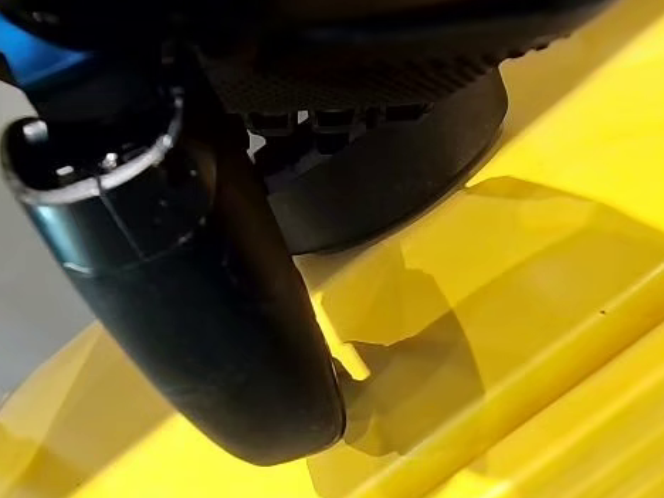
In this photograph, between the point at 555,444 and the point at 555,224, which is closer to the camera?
the point at 555,444

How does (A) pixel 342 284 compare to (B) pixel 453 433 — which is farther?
(A) pixel 342 284

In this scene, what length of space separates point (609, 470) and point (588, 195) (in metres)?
0.064

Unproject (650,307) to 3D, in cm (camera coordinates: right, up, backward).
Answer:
(6.0, -1.1, -8.5)

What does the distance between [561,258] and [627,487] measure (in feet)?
0.149

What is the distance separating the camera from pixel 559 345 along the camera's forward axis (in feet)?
0.274

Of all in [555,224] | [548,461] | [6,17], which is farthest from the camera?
[555,224]

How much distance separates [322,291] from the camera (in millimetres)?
143

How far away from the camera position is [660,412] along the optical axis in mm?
76

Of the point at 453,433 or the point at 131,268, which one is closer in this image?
the point at 131,268

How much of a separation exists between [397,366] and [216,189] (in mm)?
64

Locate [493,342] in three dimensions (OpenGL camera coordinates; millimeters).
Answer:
(33, -19, -90)

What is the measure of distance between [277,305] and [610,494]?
67mm

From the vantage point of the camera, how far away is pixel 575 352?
83 millimetres

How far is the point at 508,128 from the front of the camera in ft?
0.517

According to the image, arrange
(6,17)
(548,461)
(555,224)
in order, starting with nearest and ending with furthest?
(6,17) < (548,461) < (555,224)

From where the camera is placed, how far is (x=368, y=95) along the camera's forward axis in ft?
0.200

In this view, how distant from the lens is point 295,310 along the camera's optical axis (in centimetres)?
6.5

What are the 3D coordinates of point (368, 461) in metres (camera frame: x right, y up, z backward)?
(0.007, -0.042, -0.083)

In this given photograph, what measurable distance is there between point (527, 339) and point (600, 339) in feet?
0.041

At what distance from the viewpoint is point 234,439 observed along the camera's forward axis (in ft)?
0.224

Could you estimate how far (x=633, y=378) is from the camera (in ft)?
0.256
